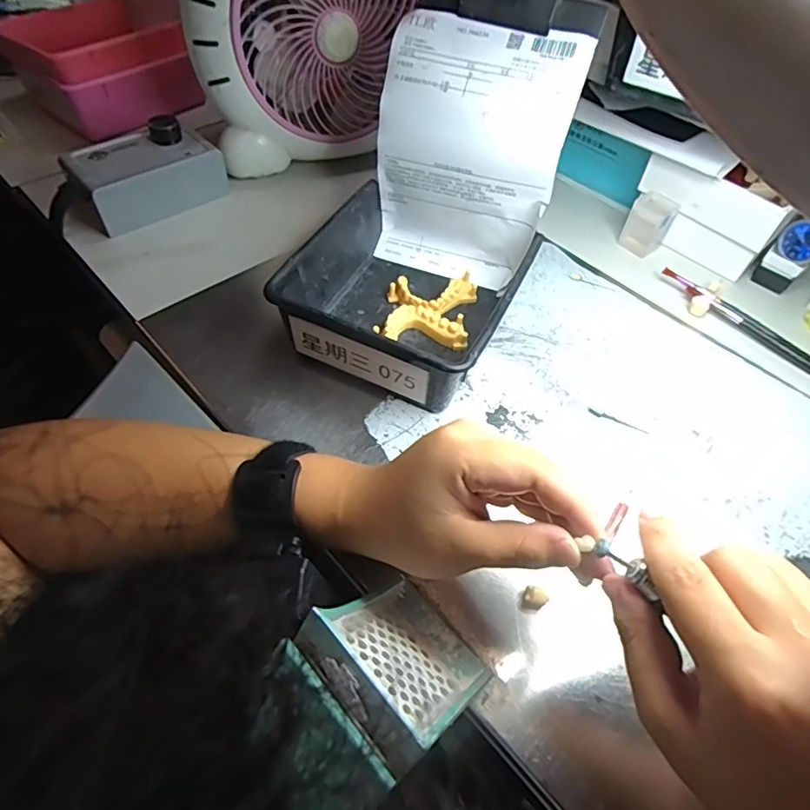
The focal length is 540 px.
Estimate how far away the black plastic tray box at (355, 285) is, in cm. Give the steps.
Opposite edges: (293, 253), (489, 341)
True size ~ 17.6 cm
Size in the image = sqrt((489 - 293)**2 + (341 - 253)**2) = 215 px
Depth = focal length * true size / size in the image = 540 * 17.6 / 215 = 44.2 cm
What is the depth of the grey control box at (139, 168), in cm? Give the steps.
Opposite edges: (49, 217), (218, 149)
True size ~ 18.3 cm
Size in the image = sqrt((218 - 49)**2 + (217 - 149)**2) = 182 px
Depth = focal length * true size / size in the image = 540 * 18.3 / 182 = 54.3 cm
